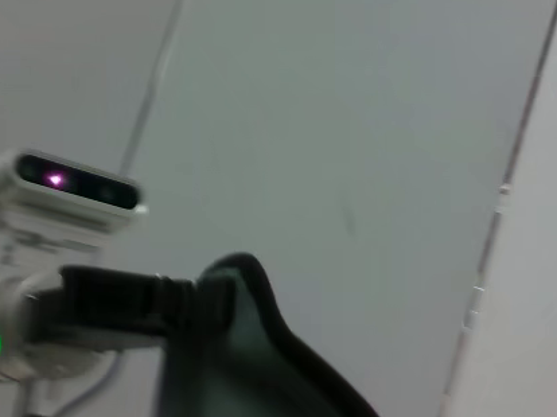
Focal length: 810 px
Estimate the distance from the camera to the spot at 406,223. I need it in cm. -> About 87.6 centimeters.
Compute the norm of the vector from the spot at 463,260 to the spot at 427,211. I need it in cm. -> About 7.0 centimeters.
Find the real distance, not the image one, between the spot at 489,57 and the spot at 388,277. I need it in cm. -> About 27.6 centimeters.
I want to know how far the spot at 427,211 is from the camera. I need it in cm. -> About 88.4 centimeters.
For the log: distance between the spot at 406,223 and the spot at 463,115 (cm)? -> About 14.0 centimeters.
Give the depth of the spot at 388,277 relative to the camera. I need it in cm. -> About 86.8 centimeters.
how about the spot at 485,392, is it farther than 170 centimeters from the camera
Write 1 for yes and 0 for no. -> 0
